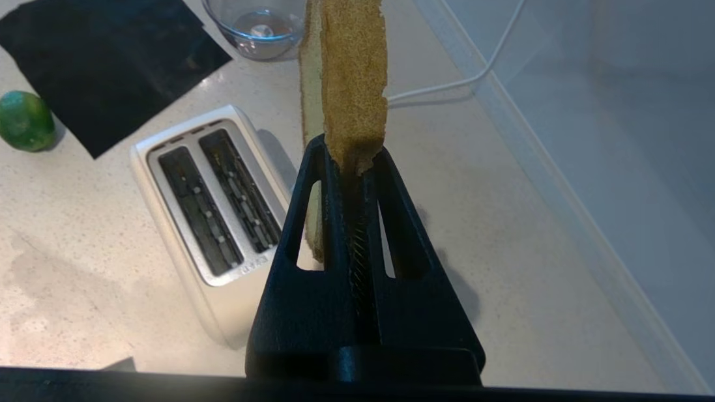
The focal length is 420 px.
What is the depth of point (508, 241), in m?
0.535
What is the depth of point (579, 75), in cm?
48.9
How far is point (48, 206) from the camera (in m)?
0.520
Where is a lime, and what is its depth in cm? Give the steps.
Pixel: (23, 117)
Edges: (13, 90), (34, 151)
Size in pixels = √((34 - 13)² + (151 - 90)²) = 65 px
True size ≈ 7.8 cm
Distance from the camera = focal length · true size / size in pixels = 420 · 7.8 / 65 = 50.4 cm
